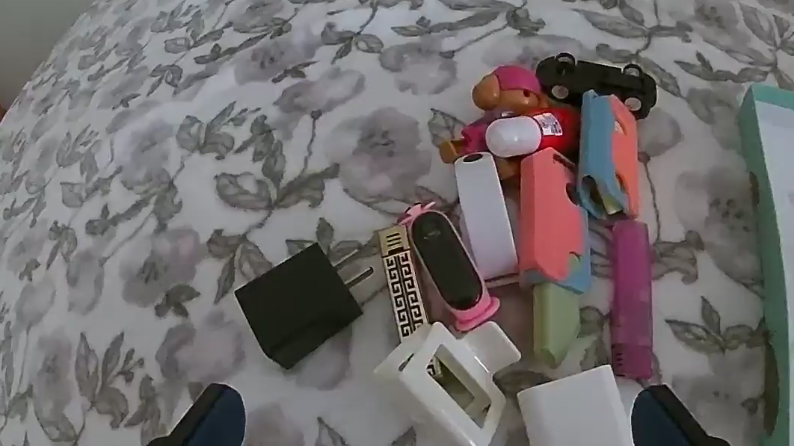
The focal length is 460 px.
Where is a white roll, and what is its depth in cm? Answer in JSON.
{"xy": [487, 215], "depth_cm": 19.9}
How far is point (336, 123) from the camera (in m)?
0.297
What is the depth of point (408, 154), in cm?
27.5
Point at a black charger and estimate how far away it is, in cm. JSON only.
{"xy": [297, 316], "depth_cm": 21.1}
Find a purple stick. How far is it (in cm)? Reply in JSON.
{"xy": [632, 297], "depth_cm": 20.7}
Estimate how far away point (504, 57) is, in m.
0.300
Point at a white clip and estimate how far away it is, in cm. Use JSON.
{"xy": [442, 398], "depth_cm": 17.2}
